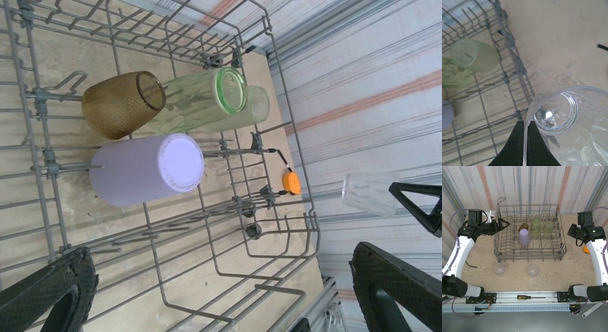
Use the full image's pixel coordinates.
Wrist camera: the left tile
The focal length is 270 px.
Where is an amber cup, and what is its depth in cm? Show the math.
Pixel: (121, 105)
Edge pixels: (86, 121), (163, 86)
Size in pixels = √((163 - 86)² + (121 - 86)²) = 85 px
Actual size ≈ 10.0 cm
Depth = focal length × actual size / size in pixels = 270 × 10.0 / 85 = 31.8 cm
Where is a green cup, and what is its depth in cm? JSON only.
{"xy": [200, 102], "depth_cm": 33.9}
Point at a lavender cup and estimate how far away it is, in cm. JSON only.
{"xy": [145, 170], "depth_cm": 26.0}
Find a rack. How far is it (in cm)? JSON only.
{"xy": [252, 230], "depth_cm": 55.5}
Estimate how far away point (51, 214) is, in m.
0.326
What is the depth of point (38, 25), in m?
0.356
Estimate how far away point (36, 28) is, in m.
0.361
